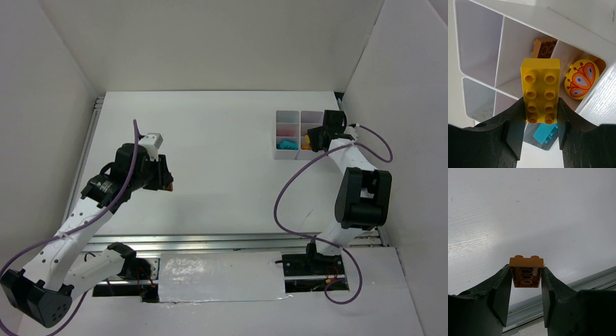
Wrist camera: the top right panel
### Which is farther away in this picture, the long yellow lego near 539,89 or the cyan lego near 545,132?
I'd go with the cyan lego.

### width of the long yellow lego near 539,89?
roughly 3.2 cm

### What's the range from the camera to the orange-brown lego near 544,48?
Estimated at 18.4 cm.

